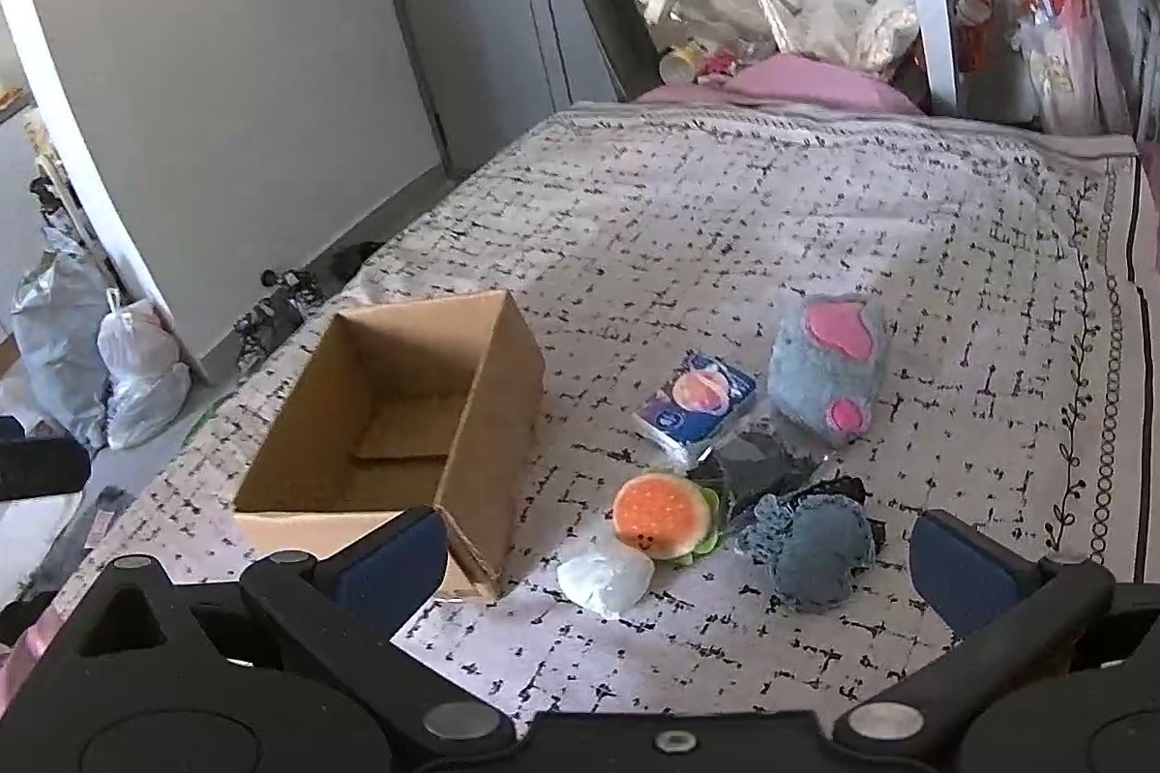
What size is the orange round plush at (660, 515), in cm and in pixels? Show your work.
Actual span ≈ 4.7 cm
Opposite edges: (642, 551), (681, 478)
Apparent span = √((681 − 642)² + (551 − 478)²) = 83 px
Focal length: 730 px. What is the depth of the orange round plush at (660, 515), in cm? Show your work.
Depth = focal length × actual span ÷ apparent span = 730 × 4.7 ÷ 83 = 41.3 cm
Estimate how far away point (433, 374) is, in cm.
54.3
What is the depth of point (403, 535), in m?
0.11
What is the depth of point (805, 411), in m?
0.44
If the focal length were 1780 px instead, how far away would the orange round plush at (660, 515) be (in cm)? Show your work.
Depth = focal length × actual span ÷ apparent span = 1780 × 4.7 ÷ 83 = 100.8 cm
